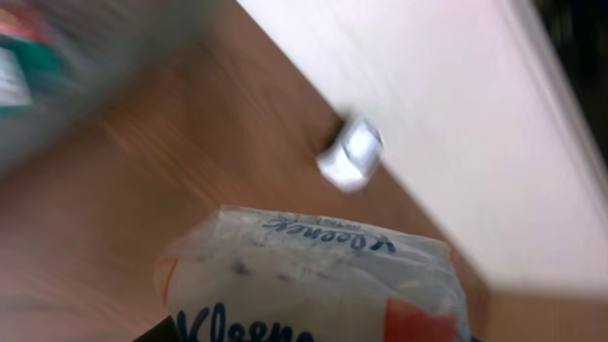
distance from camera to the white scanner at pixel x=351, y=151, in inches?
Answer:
24.5
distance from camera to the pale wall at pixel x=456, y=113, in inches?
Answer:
22.6
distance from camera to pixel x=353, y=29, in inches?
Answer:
20.7
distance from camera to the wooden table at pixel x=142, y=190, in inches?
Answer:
16.6
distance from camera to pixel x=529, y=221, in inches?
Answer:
28.5
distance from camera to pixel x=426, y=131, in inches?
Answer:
25.0
